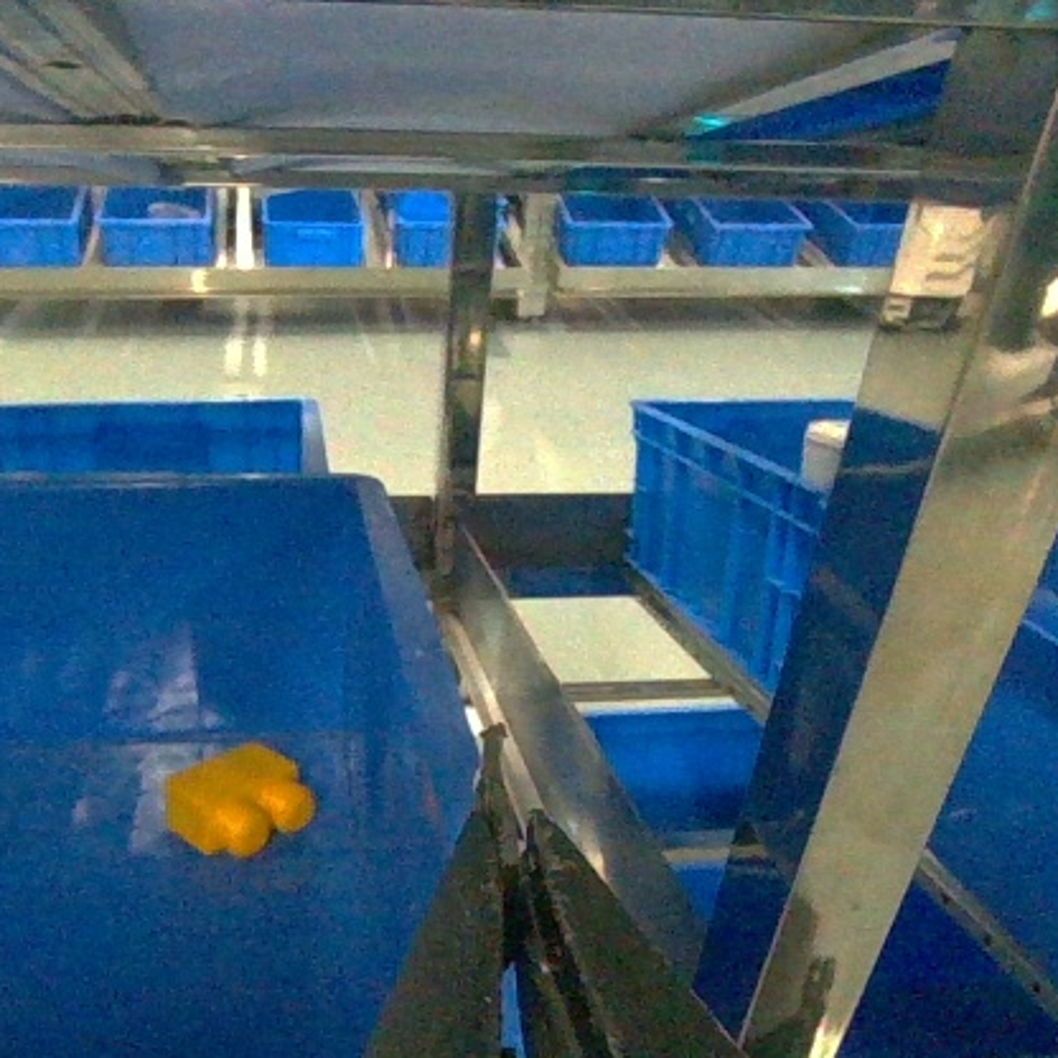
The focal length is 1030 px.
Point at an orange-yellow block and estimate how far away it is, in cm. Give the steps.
Position in the image: (245, 792)
Edge pixels: (176, 833), (299, 772)
Size in the image = sqrt((299 - 176)**2 + (833 - 772)**2) = 137 px
True size ~ 7.3 cm
Depth = focal length * true size / size in the image = 1030 * 7.3 / 137 = 54.9 cm
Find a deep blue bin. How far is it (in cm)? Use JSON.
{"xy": [80, 436], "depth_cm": 100.7}
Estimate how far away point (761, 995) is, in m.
0.322
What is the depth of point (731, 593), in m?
0.830
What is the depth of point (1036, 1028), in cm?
52.0
